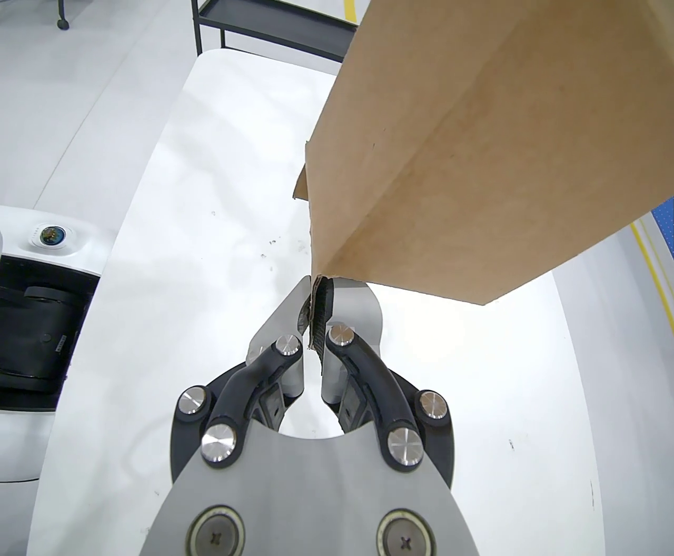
the black rack located at (x=274, y=31)/the point at (x=576, y=387) farther from lens = black rack located at (x=274, y=31)
the point at (x=577, y=477) distance from lens (inches) = 11
the point at (x=88, y=107) distance from lens (inches) = 39
line length the point at (x=576, y=387) to the black rack located at (x=274, y=31) (inches) = 55
the point at (x=99, y=148) z-depth (inches) = 36
sensor-to-point at (x=137, y=493) distance (inches) = 8
depth reading for the point at (x=76, y=49) (inches) = 43
